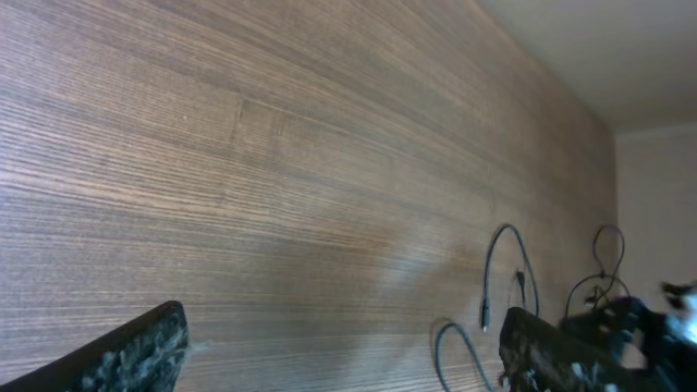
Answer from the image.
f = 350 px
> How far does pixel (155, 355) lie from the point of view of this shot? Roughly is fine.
3 inches.
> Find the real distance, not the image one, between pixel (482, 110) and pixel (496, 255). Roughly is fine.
8 inches.
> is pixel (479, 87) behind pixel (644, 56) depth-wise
No.
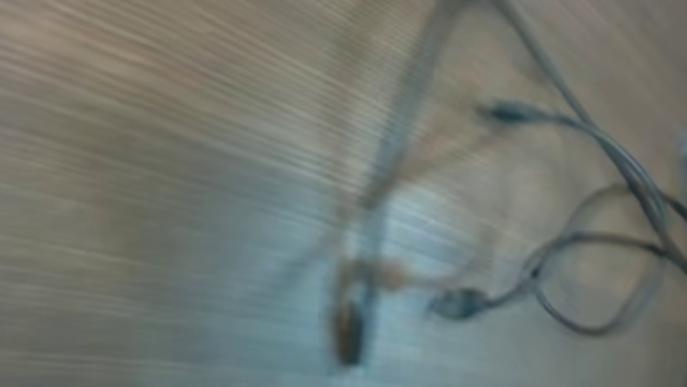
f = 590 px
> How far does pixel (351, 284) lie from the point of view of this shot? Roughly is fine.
10 inches.
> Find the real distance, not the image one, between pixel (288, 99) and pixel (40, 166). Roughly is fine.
4 inches.
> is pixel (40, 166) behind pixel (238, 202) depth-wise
No.
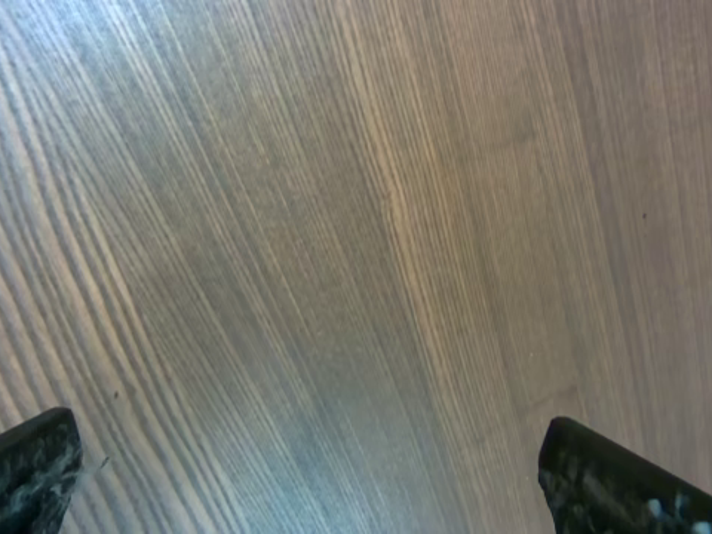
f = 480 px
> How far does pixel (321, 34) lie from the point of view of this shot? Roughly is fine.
8 inches.
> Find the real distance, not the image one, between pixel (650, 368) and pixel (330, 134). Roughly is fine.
11 inches.
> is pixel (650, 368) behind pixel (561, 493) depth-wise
Yes.
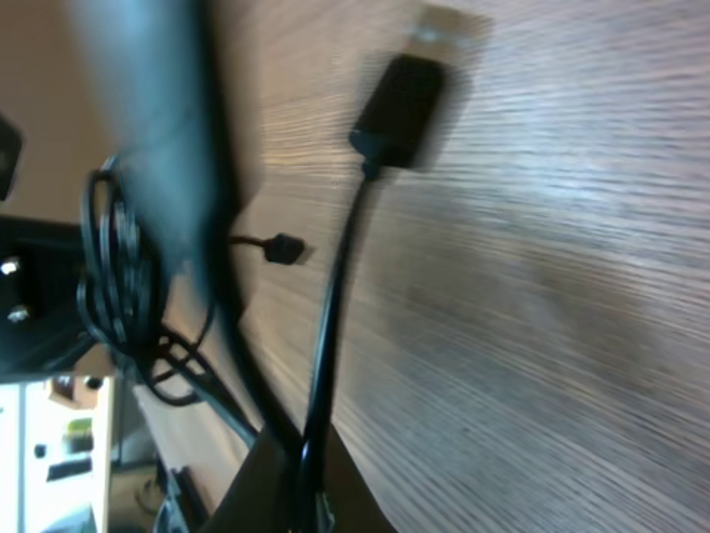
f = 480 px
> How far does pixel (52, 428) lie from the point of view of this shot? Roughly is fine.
80 inches.
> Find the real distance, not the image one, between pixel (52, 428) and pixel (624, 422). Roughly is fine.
97 inches.
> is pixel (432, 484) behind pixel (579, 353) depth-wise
Yes.
